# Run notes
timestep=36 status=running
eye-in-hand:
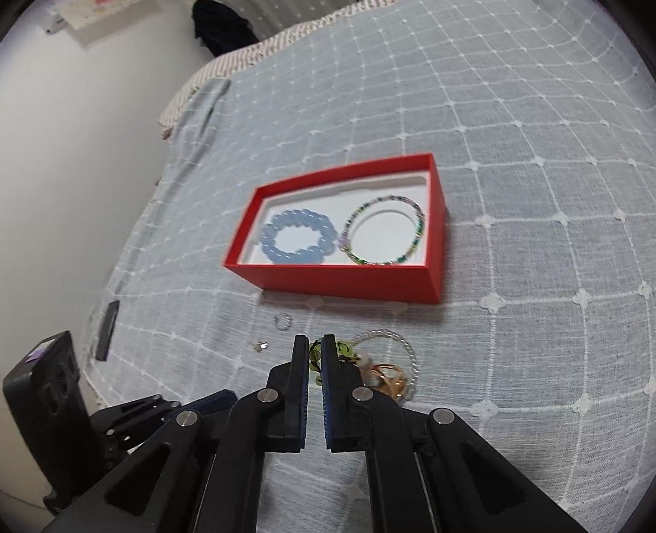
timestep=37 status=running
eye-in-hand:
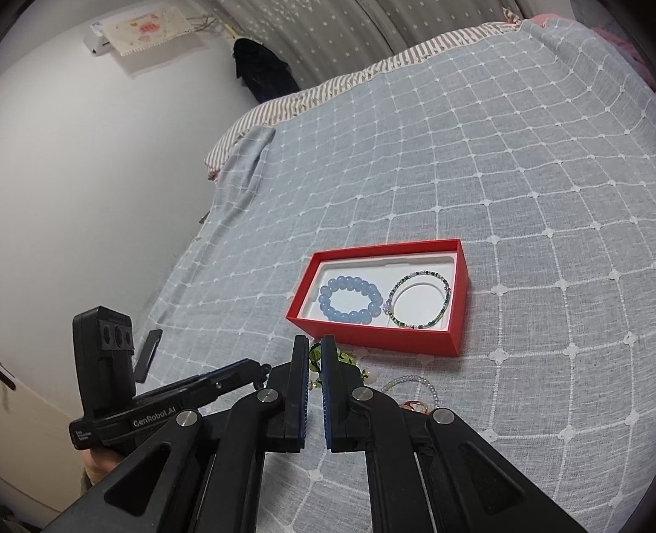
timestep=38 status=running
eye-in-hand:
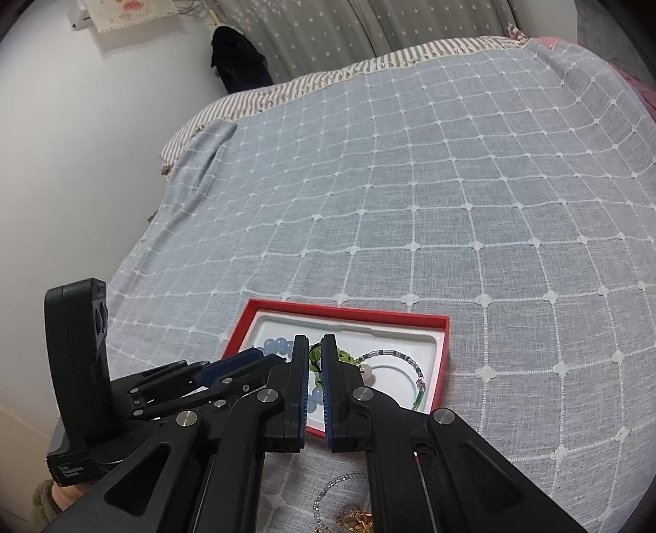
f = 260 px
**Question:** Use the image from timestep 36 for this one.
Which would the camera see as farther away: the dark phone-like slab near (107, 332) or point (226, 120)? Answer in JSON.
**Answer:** {"value": "point (226, 120)"}

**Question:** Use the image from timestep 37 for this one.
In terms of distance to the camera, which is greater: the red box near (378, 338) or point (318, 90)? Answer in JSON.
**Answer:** {"value": "point (318, 90)"}

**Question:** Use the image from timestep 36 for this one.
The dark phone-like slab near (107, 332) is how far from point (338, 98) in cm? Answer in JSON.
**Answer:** {"value_cm": 75.7}

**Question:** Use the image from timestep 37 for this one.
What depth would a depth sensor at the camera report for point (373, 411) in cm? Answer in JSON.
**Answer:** {"value_cm": 7.0}

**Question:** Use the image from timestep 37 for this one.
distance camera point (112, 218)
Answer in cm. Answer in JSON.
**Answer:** {"value_cm": 120.0}

